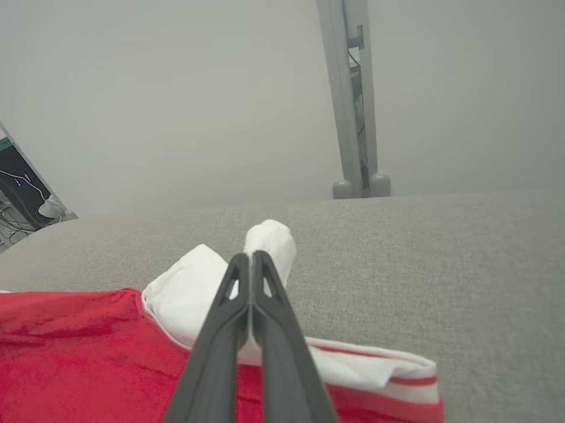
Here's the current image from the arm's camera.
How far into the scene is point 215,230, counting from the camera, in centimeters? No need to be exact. Roughly 34 centimeters
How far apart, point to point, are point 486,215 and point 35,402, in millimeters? Roughly 384 millimeters
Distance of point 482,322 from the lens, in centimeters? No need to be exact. Roughly 18 centimeters
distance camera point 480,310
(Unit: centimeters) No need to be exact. Roughly 18 centimeters
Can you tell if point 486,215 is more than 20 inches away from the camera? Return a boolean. False
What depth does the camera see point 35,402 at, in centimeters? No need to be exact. Roughly 18 centimeters
